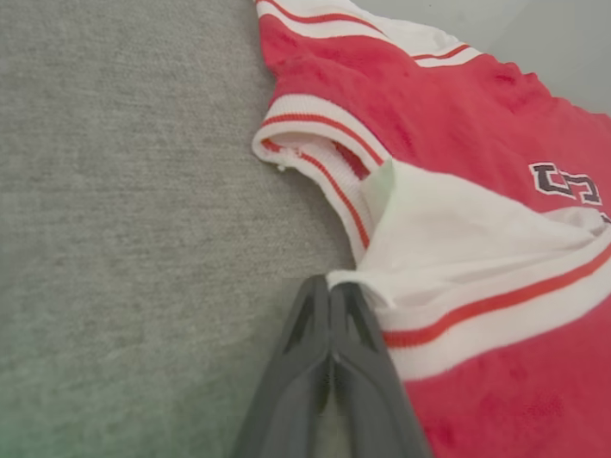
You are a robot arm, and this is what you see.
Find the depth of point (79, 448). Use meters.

Approximately 0.085 m.

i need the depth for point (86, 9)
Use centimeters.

Approximately 15.6 cm.

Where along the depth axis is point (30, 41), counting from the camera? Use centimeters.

Approximately 13.9 cm.

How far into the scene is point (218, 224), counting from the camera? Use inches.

Approximately 4.8 in.

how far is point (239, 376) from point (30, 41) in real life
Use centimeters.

Approximately 12.6 cm.

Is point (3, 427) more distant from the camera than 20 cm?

No.

